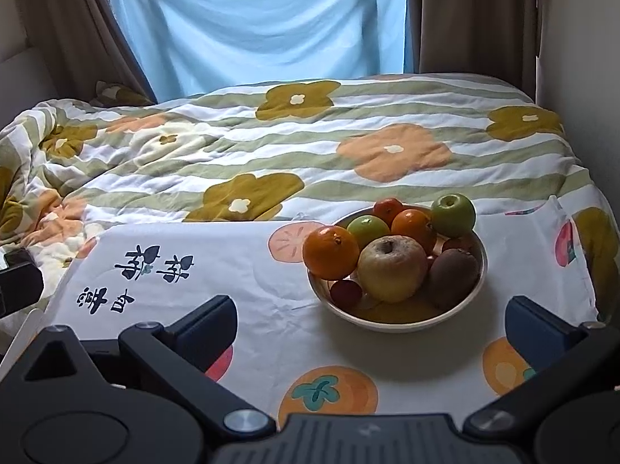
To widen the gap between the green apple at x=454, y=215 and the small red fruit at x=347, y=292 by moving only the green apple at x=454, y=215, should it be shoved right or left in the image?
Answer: right
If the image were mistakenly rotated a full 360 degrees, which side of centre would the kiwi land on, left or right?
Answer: right
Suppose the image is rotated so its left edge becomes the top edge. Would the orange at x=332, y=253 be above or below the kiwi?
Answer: above
